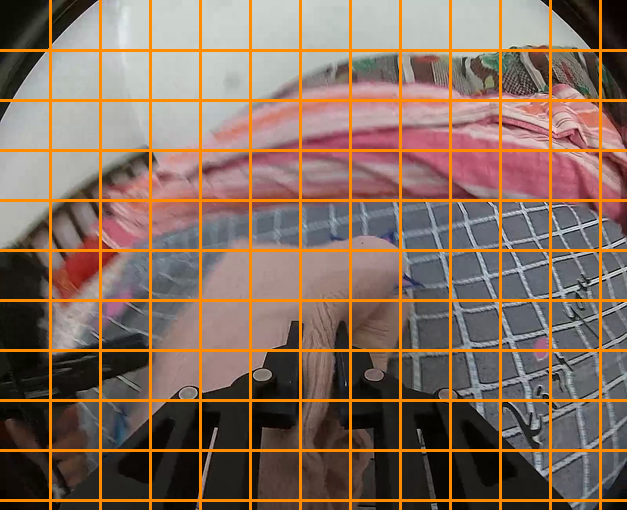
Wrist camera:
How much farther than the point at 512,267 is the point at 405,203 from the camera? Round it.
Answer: 4 inches.
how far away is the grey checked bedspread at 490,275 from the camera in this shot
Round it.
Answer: 8 inches.
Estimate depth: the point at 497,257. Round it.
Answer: 8 inches.
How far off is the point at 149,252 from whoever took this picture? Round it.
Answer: 18 inches.
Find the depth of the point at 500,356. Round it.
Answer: 5 inches.
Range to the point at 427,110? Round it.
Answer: 10 inches.
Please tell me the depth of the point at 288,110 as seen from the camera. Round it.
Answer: 14 inches.
